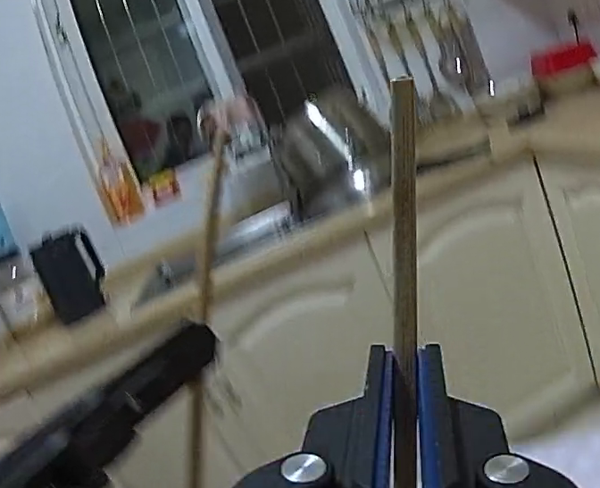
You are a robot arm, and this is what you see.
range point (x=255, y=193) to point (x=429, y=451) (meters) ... 1.62
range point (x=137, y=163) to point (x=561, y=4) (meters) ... 1.52
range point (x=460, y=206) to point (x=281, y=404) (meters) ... 0.60
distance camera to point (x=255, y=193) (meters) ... 1.69
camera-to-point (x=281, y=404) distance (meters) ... 1.20
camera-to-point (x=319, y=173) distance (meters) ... 1.39
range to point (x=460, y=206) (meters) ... 1.18
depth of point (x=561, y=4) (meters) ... 1.60
